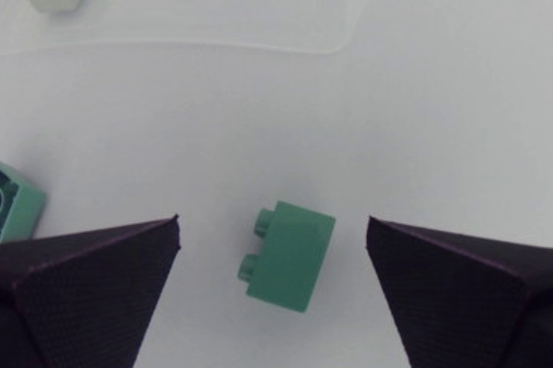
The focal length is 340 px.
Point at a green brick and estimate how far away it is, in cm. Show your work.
Position in the image: (288, 255)
Edges: (259, 246), (320, 266)
Span in pixels = √((320 − 259)² + (266 − 246)²) = 64 px
Physical span ≈ 2.0 cm
Distance from the camera = focal length × physical span / span in pixels = 340 × 2.0 / 64 = 10.6 cm
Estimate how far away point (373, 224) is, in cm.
9.8
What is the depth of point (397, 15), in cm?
16.6
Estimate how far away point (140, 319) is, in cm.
7.6
